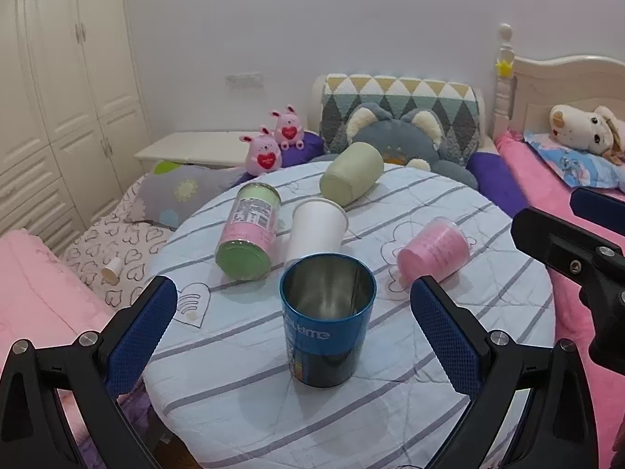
the pink-and-green can grasp width: 6.4 cm
front-most of the pink cup at pixel (x=434, y=255), the pale green cup at pixel (x=351, y=175): The pink cup
less depth (the pink-and-green can vs the round striped table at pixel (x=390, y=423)): The round striped table
estimated depth of the white cup at pixel (x=317, y=232): 31.5 cm
